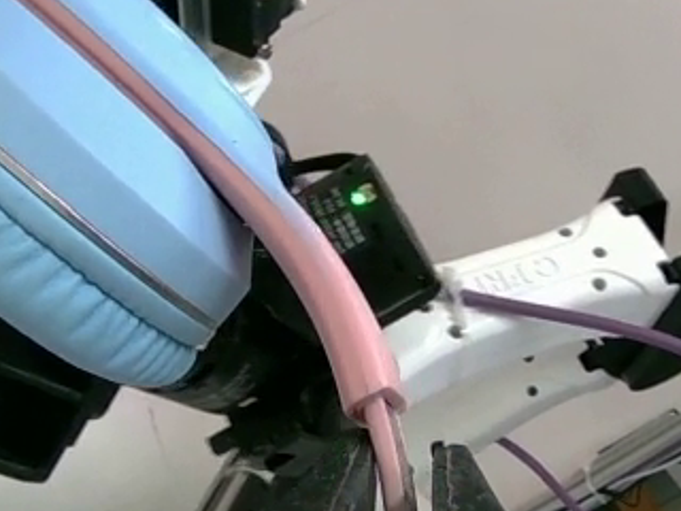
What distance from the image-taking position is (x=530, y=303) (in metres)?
0.400

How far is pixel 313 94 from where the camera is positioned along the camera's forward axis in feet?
2.728

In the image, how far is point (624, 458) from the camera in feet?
2.761

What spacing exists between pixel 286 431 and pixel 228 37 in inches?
6.35

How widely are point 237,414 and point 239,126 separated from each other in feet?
0.705

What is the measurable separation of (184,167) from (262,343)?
0.175 metres

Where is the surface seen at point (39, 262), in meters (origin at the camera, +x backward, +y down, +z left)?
(-0.148, 0.002, 0.050)

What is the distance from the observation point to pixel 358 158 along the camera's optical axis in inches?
12.25

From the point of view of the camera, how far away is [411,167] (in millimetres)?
829

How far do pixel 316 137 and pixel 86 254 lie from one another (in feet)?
2.315

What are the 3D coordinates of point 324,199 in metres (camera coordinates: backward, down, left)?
(-0.309, -0.020, 0.005)

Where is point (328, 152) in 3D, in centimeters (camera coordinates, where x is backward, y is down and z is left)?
(-84.6, -9.9, 0.9)

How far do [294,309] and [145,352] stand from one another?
0.151 meters

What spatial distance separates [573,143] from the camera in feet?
2.566

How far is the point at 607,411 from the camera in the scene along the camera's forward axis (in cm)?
85.8

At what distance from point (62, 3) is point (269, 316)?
0.598ft

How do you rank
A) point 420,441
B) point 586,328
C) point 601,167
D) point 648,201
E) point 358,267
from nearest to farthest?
point 358,267
point 586,328
point 648,201
point 420,441
point 601,167

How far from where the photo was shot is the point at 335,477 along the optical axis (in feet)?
0.376

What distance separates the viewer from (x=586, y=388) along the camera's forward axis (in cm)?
51.1

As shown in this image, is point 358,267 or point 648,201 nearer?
point 358,267

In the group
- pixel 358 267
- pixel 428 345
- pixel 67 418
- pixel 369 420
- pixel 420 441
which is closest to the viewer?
pixel 369 420

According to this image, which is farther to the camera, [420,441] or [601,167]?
[601,167]

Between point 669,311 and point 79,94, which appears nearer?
point 79,94
